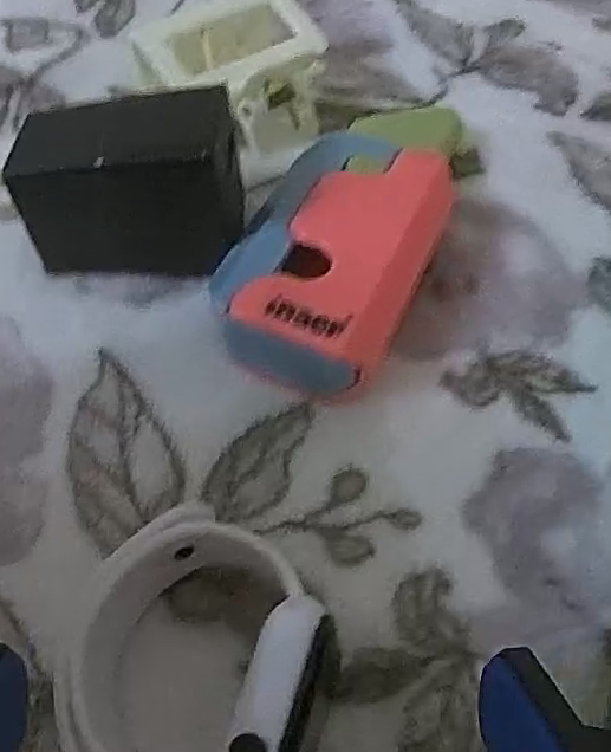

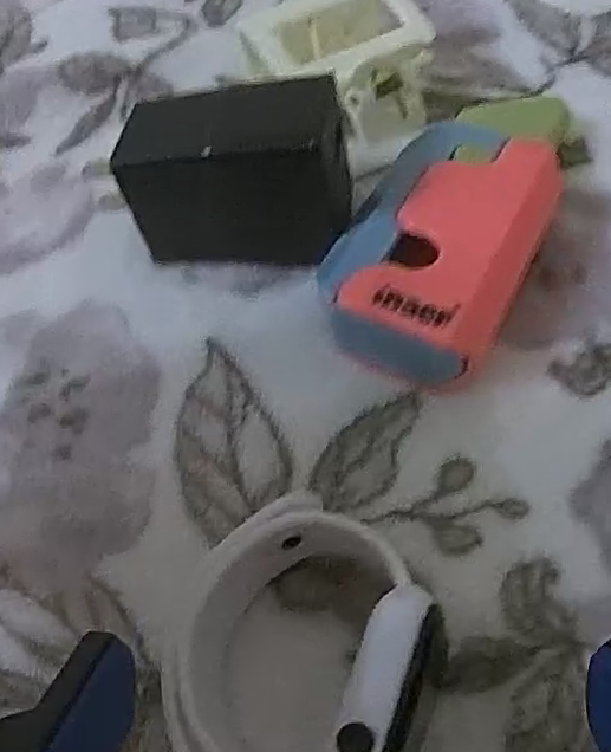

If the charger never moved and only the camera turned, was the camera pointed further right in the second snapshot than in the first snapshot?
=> no
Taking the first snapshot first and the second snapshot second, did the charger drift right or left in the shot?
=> right
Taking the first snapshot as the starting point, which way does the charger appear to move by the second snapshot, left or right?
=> right
